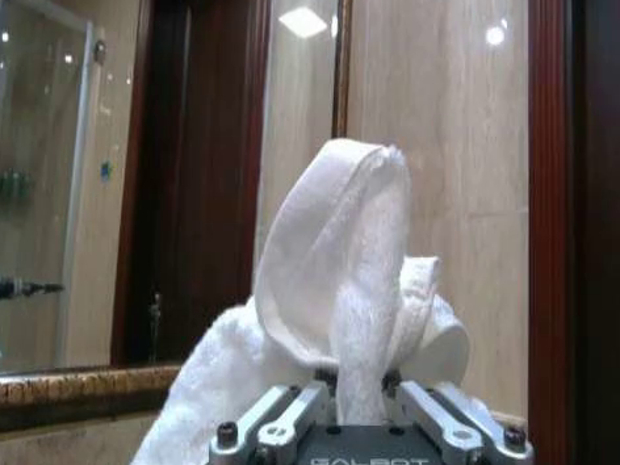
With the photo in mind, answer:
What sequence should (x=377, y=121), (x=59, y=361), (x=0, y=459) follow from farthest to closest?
(x=59, y=361) > (x=377, y=121) > (x=0, y=459)

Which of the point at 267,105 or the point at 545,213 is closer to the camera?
the point at 545,213

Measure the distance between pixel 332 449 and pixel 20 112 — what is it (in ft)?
7.553

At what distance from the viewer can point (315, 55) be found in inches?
47.28

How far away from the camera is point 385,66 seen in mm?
1057

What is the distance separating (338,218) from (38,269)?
2196 millimetres

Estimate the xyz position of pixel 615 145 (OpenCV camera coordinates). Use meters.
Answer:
(0.590, -0.127, 0.796)

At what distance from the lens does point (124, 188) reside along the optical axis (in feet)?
5.538

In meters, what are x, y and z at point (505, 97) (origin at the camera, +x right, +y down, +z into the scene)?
(0.399, -0.206, 0.858)

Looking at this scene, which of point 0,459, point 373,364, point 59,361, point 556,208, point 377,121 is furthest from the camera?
point 59,361

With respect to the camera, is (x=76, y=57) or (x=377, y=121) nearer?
(x=377, y=121)

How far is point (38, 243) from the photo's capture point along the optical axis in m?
1.963

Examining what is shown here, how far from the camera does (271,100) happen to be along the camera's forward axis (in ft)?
4.239

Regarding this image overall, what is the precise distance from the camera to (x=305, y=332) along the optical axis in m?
0.181

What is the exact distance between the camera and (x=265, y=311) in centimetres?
18.3

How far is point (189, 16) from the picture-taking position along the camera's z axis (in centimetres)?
174.6

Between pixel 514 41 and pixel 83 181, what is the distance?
5.896 feet

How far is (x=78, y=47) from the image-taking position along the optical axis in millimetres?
2070

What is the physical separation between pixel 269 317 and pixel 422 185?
0.809 metres

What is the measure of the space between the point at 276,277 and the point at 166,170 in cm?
161.4

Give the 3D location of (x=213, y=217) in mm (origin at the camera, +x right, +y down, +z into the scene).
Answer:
(-328, -38, 1486)

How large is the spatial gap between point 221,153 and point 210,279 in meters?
0.329

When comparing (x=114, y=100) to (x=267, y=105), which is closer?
(x=267, y=105)
